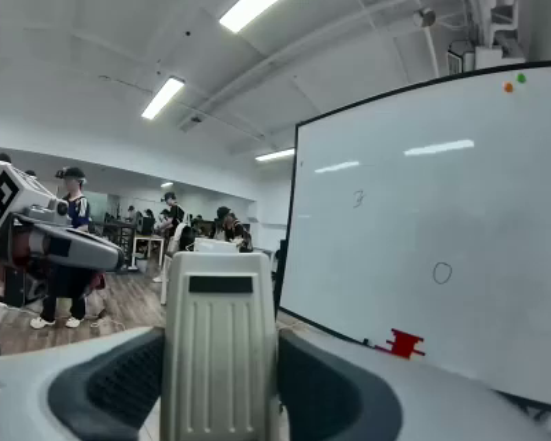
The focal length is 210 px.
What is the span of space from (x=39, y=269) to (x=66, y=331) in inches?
87.37

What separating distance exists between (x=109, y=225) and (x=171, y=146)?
2454 millimetres

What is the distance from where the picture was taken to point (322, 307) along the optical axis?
2.605ft

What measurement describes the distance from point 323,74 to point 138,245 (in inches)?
210.82

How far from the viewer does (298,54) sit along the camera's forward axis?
2510 mm

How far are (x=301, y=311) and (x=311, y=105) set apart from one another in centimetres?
379.6

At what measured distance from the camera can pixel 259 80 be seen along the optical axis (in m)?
3.010

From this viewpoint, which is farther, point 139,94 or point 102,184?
point 102,184

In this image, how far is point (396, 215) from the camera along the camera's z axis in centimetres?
66.4

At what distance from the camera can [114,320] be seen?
5.614 ft

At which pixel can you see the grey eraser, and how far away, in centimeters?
(219, 364), 7.5 centimeters

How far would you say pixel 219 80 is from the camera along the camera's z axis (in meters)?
3.063

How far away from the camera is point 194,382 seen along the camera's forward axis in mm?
70

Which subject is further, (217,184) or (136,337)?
(217,184)

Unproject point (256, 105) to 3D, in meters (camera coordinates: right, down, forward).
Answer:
(-0.290, -2.214, 3.731)

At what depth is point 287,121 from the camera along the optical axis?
13.847 feet

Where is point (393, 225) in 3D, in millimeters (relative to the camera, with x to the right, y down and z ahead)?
(386, 16, 667)

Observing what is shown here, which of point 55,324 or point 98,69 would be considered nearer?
point 55,324
